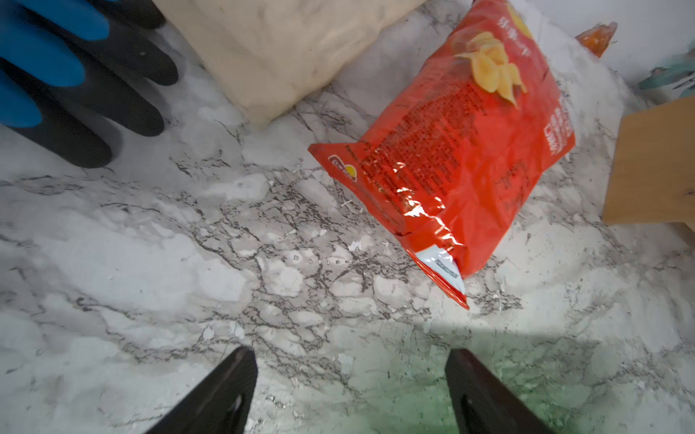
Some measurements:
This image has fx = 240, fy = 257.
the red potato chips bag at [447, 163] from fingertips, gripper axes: right by 2.2 inches, up by 2.0 inches, forward by 3.1 inches
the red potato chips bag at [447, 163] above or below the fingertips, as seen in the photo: above
